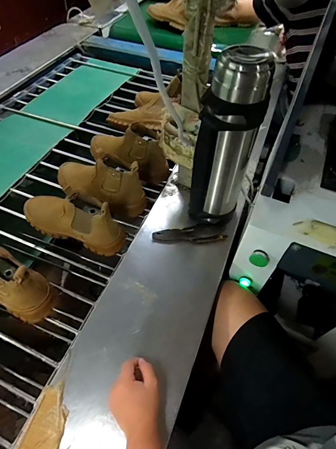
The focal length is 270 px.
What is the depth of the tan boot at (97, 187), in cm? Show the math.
Opposite edges: (58, 182), (143, 188)
Actual size ≈ 24.4 cm
Size in the image = √((143 - 58)² + (188 - 182)²) = 85 px
Depth = focal length · actual size / size in the image = 270 · 24.4 / 85 = 77.5 cm
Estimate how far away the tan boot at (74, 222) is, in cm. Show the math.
Opposite edges: (26, 201), (126, 240)
Actual size ≈ 27.2 cm
Size in the image = √((126 - 26)² + (240 - 201)²) = 107 px
Depth = focal length · actual size / size in the image = 270 · 27.2 / 107 = 68.6 cm
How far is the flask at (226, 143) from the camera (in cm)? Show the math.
Opposite edges: (254, 46), (197, 221)
Actual size ≈ 39.4 cm
Size in the image = √((254 - 197)² + (221 - 46)²) = 184 px
Depth = focal length · actual size / size in the image = 270 · 39.4 / 184 = 57.8 cm
